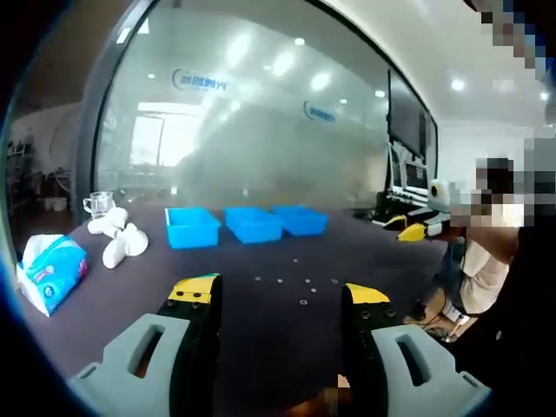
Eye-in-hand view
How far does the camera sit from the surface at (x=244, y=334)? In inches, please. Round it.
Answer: approximately 6 in
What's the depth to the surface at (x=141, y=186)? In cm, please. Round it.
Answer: approximately 56 cm
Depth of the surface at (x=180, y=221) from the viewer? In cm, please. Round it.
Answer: approximately 46 cm
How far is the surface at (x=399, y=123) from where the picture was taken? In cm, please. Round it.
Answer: approximately 72 cm
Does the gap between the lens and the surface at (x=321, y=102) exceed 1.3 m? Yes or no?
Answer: no
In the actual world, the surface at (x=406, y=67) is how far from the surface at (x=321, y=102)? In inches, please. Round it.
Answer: approximately 64 in
